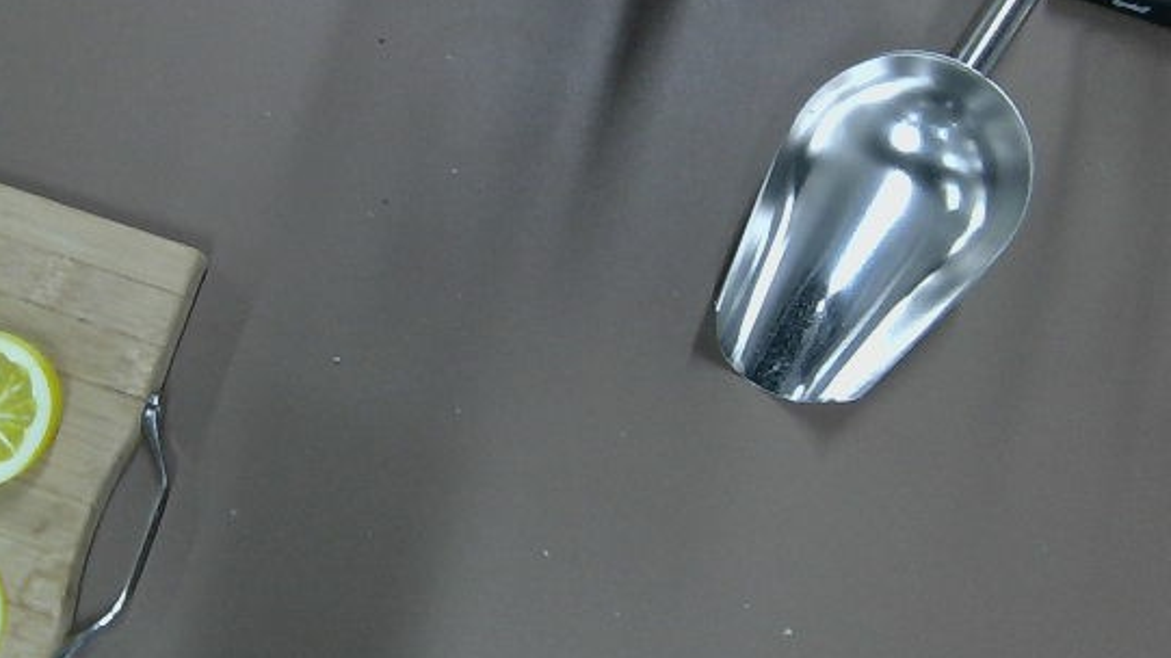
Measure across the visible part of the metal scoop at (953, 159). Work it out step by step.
Physical span ≈ 9.3 cm
Edge pixels: (854, 67), (1020, 222)
Span in the image = sqrt((1020 - 854)^2 + (222 - 67)^2) = 227 px
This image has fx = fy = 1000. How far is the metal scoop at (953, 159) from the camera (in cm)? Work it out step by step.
Distance from the camera = focal length * physical span / span in the image = 1000 * 9.3 / 227 = 41.0 cm
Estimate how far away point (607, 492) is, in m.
0.411
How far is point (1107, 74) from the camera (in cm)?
44.4
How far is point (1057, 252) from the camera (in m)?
0.430
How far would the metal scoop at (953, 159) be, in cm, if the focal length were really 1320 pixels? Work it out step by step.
Distance from the camera = focal length * physical span / span in the image = 1320 * 9.3 / 227 = 54.1 cm
